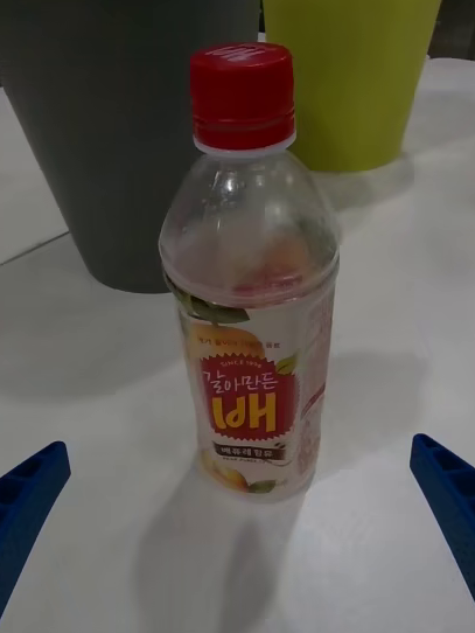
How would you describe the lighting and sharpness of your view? Dim and slightly soft
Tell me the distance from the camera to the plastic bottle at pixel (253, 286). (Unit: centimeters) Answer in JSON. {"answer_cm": 15.3}
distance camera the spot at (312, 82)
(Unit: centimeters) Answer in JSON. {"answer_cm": 48.2}
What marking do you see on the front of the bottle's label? It has a red badge with jagged edges and Korean lettering in white and yellow.
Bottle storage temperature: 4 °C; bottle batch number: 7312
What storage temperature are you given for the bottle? 4 °C
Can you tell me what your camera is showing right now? A clear drink bottle with a red cap stands on a white surface between two blue gripper tips, with a dark gray container and a yellow-green one behind it.
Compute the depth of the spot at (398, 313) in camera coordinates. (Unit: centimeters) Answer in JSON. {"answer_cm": 35.5}
